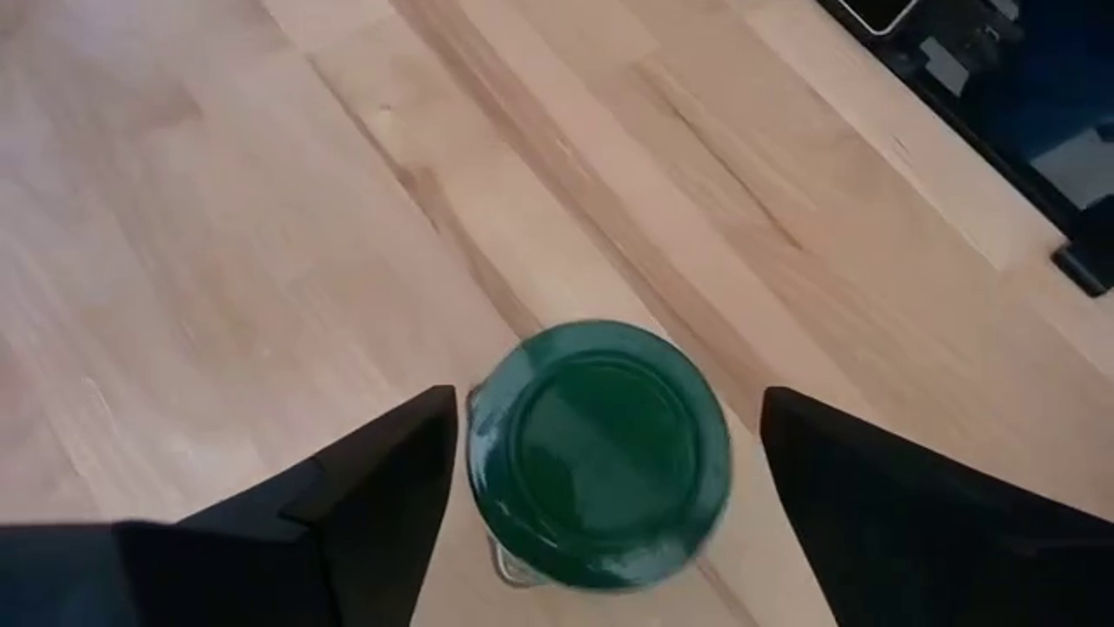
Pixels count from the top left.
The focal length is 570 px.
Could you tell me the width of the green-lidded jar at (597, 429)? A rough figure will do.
4cm
